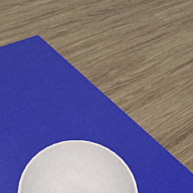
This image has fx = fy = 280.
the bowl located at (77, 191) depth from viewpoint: 0.37 m
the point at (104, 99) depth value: 0.51 m
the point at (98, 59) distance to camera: 1.82 m
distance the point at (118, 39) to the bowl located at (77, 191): 1.74 m
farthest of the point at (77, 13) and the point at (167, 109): the point at (77, 13)
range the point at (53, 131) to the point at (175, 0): 2.42 m
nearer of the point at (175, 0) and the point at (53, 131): the point at (53, 131)
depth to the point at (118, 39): 2.01 m
